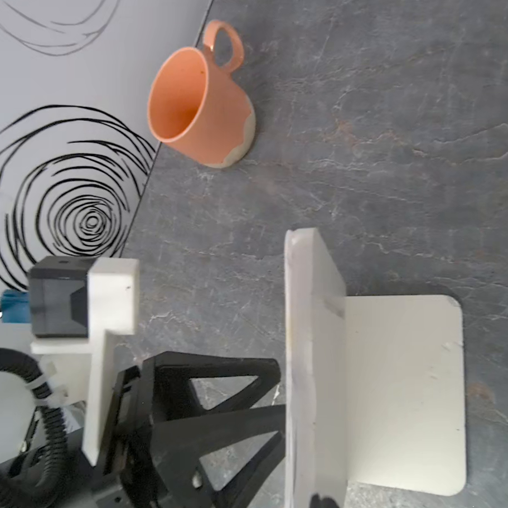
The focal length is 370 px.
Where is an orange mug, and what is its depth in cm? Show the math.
Pixel: (201, 113)
Edges: (147, 107), (242, 89)
Size in the image = √((242 − 147)² + (107 − 89)²) = 97 px
True size ≈ 10.4 cm
Depth = focal length × true size ÷ size in the image = 370 × 10.4 ÷ 97 = 39.7 cm
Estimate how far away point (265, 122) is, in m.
0.429
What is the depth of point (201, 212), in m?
0.479
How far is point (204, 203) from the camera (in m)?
0.475
